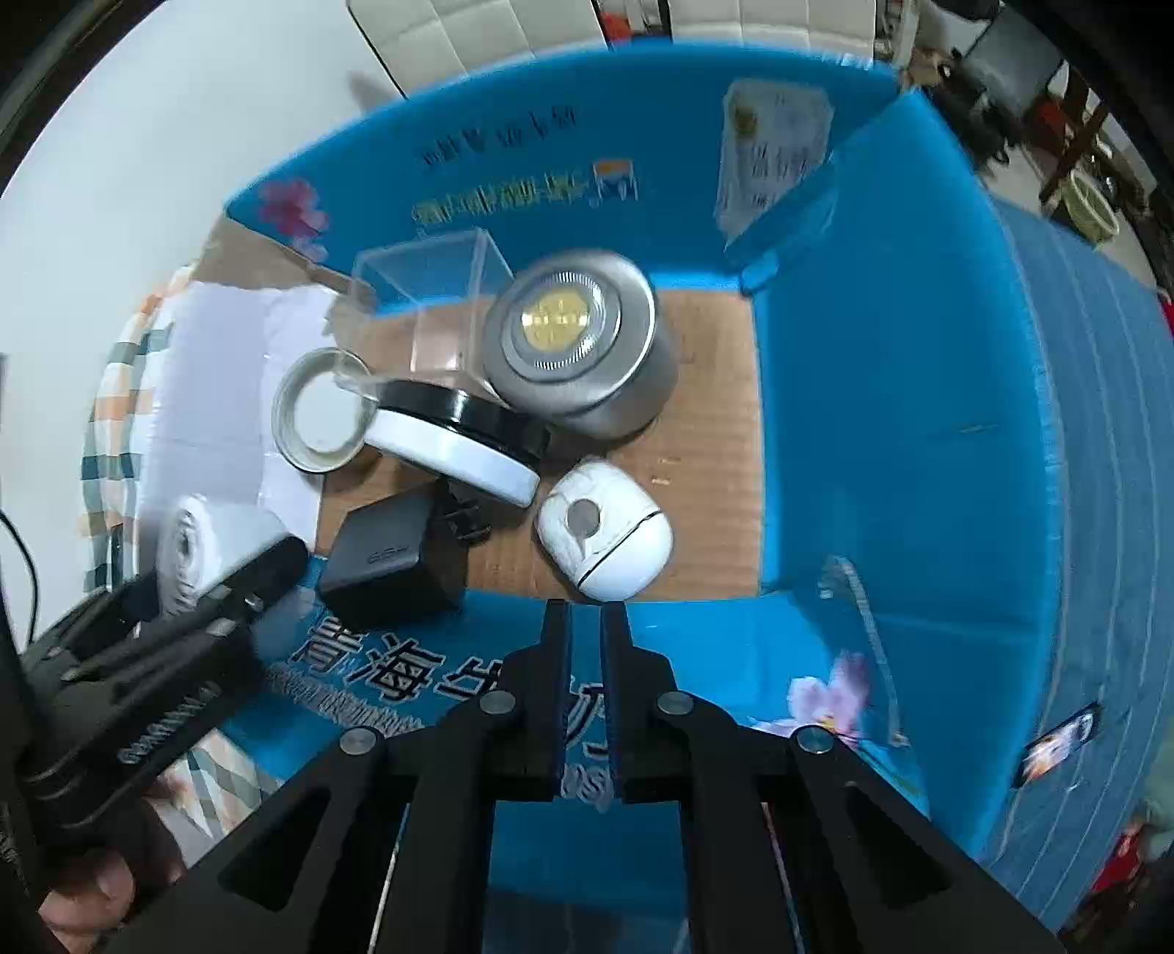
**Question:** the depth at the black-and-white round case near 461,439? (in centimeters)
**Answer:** 13.9 centimeters

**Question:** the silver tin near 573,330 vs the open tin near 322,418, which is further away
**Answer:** the open tin

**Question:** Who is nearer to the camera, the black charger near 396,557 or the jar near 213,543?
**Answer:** the jar

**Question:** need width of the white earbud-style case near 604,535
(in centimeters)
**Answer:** 5.1 centimeters

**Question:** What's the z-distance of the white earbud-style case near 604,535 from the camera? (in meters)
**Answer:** 0.159 meters

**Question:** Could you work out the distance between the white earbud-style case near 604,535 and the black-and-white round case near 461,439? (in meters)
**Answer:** 0.060 meters

